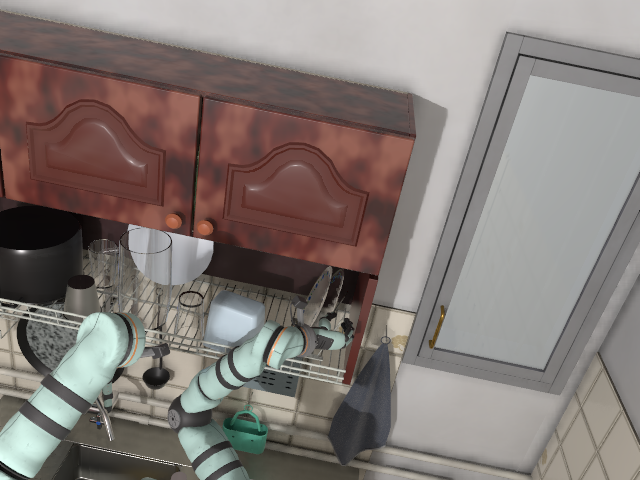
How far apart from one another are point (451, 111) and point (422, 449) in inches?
43.17

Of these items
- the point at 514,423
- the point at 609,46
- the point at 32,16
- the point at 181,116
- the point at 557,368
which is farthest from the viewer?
the point at 514,423

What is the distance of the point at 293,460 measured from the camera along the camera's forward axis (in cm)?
190.4

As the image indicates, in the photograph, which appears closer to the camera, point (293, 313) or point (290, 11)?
point (290, 11)

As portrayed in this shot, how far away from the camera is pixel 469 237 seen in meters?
1.463

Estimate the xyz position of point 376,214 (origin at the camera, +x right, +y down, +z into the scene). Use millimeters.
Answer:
(110, -49, 1143)

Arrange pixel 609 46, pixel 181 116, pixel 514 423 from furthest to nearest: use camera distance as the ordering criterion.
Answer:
pixel 514 423, pixel 609 46, pixel 181 116

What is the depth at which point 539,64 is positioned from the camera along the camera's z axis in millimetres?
1247

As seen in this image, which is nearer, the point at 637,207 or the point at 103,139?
the point at 103,139

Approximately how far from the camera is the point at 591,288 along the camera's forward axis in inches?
58.87

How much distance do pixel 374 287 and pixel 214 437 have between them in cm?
44.3

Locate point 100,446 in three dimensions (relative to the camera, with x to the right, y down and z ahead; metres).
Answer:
(-0.679, 0.639, 1.824)

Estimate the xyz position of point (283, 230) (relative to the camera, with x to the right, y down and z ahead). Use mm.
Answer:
(-73, -19, 1178)

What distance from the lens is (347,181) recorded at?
111.6cm

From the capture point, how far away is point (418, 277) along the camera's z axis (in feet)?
5.130

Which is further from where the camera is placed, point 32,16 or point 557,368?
point 557,368

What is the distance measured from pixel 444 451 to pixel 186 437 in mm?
992

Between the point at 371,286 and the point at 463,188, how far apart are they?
366 mm

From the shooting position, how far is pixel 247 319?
4.322 ft

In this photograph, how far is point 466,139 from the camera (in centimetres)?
136.7

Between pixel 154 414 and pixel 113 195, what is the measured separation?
0.995m

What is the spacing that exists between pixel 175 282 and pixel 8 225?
0.419 m

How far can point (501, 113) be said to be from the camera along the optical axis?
1305 mm
